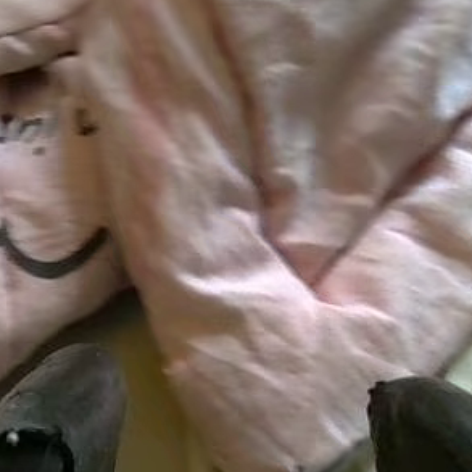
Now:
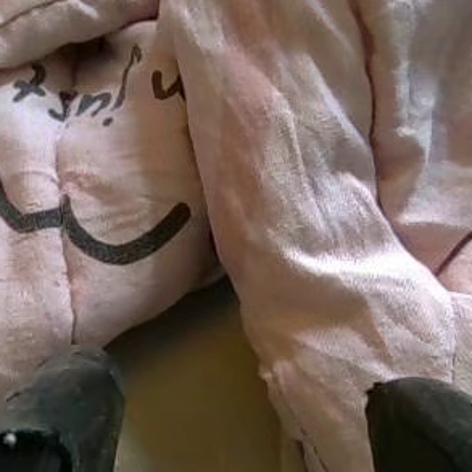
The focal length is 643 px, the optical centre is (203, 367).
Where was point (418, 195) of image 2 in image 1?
[298, 219]
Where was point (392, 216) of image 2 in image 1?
[275, 238]
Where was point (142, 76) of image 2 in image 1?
[68, 110]
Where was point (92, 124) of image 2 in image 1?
[26, 153]
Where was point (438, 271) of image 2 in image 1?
[314, 282]
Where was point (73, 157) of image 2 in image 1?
[9, 184]
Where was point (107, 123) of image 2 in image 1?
[38, 152]
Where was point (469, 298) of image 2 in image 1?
[333, 308]
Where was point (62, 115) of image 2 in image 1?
[1, 137]
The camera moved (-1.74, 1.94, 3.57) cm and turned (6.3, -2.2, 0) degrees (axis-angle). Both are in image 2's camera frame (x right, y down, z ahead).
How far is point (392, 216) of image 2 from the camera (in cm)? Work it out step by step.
In image 1: (275, 238)
Lens distortion: small
Corrected for the turn = (275, 238) rotated by (-6.3, 2.2, 0) degrees = (299, 310)
Parallax in y = 310 - 216 = 94 px
Pixels from centre = 310 - 367 = -57 px
Depth = (focal length * move down - pixels from centre * move ahead) / parallax = (643 * 1.94 - (-57) * 3.57) / 94 = (1247.42 - (-203.49)) / 94 = 1450.91 / 94 = 15.4 cm
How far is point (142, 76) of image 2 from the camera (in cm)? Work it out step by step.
In image 1: (68, 110)
Lens distortion: small
Corrected for the turn = (68, 110) rotated by (-6.3, 2.2, 0) degrees = (98, 190)
Parallax in y = 190 - 76 = 114 px
Pixels from centre = 190 - 367 = -177 px
Depth = (focal length * move down - pixels from centre * move ahead) / parallax = (643 * 1.94 - (-177) * 3.57) / 114 = (1247.42 - (-631.89)) / 114 = 1879.31 / 114 = 16.5 cm
